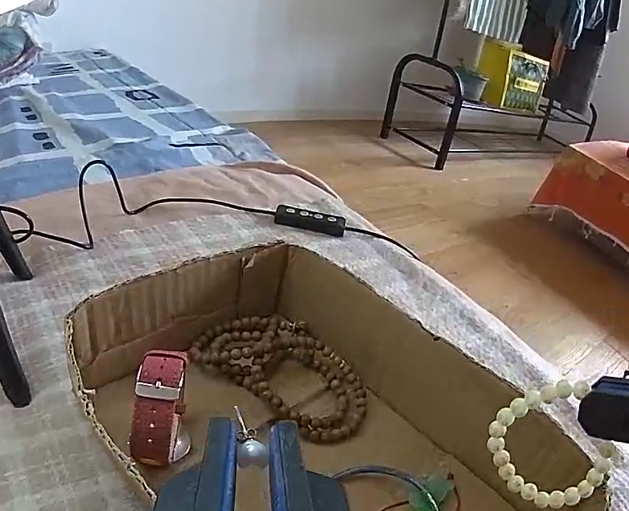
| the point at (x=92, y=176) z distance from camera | 542 millimeters |
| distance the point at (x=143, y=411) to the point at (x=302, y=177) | 457 millimeters |
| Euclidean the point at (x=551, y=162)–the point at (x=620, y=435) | 2602 millimeters |
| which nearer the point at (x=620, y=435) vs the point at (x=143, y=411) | the point at (x=620, y=435) |
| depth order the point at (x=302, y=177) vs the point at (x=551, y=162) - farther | the point at (x=551, y=162) |
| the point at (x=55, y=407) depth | 250 millimeters |
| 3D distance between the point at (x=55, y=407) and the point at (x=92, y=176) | 363 millimeters |
